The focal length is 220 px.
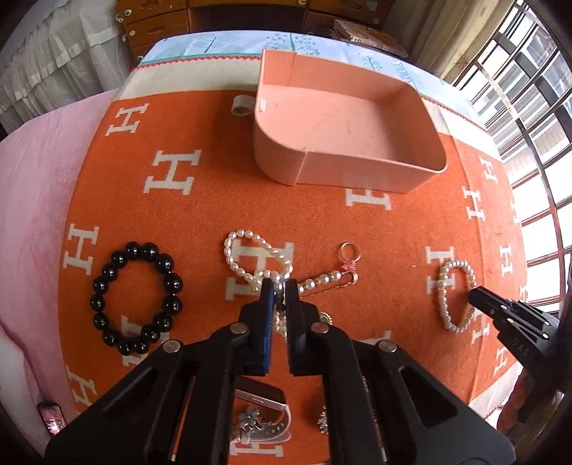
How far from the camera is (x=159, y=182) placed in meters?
0.160

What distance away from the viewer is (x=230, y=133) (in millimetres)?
180

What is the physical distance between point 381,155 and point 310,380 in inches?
8.04

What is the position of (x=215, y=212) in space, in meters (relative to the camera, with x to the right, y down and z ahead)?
(-0.049, -0.009, 0.158)

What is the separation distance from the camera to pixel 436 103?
0.246 metres

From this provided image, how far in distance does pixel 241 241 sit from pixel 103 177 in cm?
15.1

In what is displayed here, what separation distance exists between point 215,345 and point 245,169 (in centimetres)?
13.5

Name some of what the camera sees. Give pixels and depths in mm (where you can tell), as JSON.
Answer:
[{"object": "rice-pearl strand", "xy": [250, 259]}, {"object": "pink tray", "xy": [357, 171], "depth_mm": 147}, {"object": "orange blanket", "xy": [321, 214], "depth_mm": 166}]

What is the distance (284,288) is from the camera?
4.59 inches

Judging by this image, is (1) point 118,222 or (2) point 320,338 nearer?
(2) point 320,338

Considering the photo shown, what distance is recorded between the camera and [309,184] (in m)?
0.171

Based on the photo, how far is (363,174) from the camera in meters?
0.151

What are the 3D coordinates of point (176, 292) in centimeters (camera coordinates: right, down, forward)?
(-7.1, 4.6, 13.4)

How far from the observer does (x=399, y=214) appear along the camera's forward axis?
0.574 feet

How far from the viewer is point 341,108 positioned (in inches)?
7.99

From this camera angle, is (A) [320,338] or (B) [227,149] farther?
(B) [227,149]

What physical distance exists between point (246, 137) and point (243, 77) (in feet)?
0.308

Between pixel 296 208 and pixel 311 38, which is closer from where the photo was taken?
pixel 296 208
